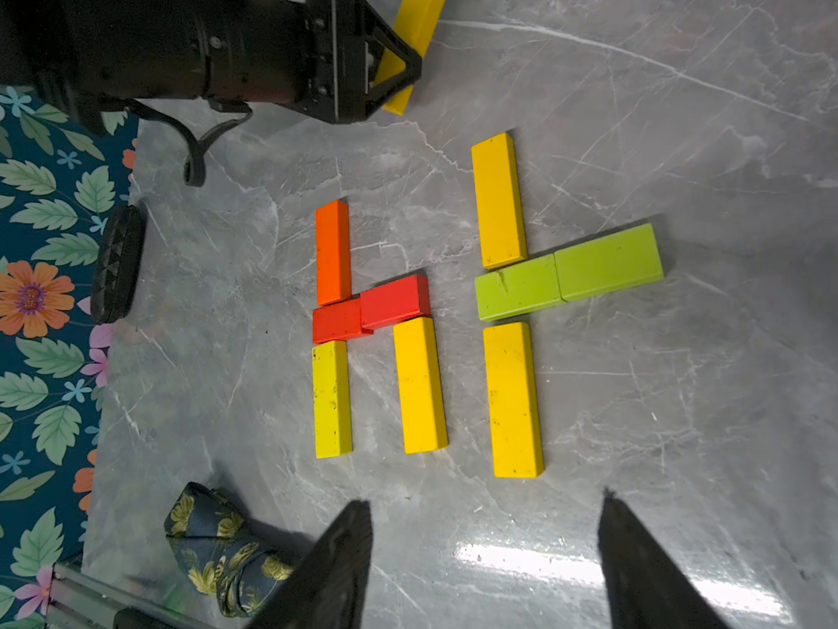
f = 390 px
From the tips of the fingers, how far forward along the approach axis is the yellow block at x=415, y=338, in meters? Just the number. 0.189
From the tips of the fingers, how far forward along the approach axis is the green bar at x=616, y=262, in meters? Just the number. 0.155
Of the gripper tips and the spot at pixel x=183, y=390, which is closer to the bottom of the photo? the gripper tips
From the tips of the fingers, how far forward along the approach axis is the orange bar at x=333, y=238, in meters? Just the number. 0.277
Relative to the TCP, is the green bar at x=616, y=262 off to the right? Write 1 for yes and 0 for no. 1
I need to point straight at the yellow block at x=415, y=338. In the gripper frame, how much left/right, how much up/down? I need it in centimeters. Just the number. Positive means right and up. [-4.4, -6.8]
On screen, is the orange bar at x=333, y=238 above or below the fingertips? above
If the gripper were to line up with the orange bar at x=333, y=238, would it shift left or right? left
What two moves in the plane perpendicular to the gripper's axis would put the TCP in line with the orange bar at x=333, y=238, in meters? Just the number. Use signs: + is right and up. [-0.128, -0.025]
